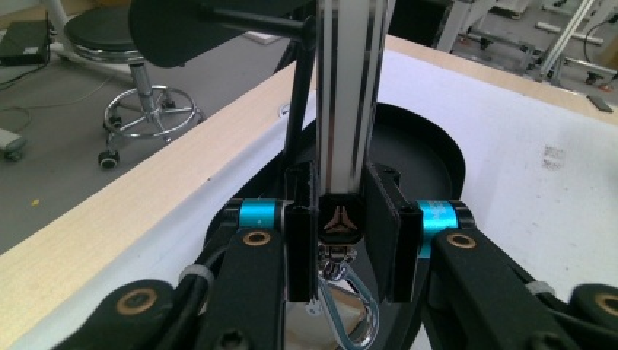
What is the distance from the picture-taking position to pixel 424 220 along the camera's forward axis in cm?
7.2

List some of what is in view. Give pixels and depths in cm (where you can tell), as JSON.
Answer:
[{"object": "tray", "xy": [429, 156], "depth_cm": 34.3}, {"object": "metal clip", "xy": [349, 309]}, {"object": "strap", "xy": [349, 94], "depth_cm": 7.6}]

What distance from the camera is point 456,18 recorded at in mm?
1737

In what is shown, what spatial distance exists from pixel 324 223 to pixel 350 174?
0.017 meters

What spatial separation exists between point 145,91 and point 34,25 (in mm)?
1207

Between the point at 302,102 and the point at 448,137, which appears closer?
the point at 302,102

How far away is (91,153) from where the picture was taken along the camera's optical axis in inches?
45.94

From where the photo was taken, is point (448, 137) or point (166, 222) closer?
point (166, 222)

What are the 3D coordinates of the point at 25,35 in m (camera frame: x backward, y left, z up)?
(-1.596, 1.435, 0.703)

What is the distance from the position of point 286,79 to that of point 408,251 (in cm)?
43.1

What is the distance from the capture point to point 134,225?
265 mm

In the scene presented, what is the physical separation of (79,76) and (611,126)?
1.914 m

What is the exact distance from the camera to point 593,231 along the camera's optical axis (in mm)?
296

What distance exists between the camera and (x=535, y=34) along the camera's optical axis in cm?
257.5

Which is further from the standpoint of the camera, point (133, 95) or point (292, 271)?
point (133, 95)

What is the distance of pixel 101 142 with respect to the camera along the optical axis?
3.976 feet

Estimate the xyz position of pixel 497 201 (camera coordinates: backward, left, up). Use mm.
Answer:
(-309, -187, -28)

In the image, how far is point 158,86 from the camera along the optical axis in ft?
4.066
